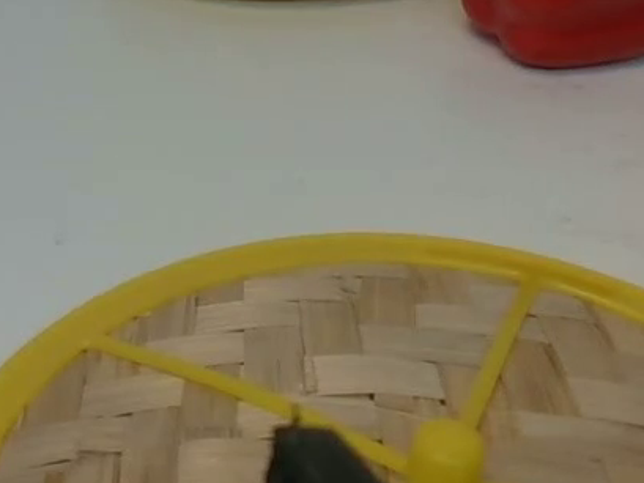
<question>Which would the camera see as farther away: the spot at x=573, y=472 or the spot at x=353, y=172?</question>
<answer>The spot at x=353, y=172</answer>
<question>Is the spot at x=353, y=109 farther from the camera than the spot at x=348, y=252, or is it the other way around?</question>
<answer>The spot at x=353, y=109</answer>
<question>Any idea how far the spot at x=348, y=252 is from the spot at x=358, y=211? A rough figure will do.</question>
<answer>3 centimetres</answer>
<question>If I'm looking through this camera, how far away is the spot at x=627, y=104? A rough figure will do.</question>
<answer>47 centimetres</answer>
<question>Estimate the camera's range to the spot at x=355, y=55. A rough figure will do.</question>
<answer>49 centimetres</answer>
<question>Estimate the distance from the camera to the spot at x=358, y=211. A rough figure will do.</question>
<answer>42 centimetres</answer>
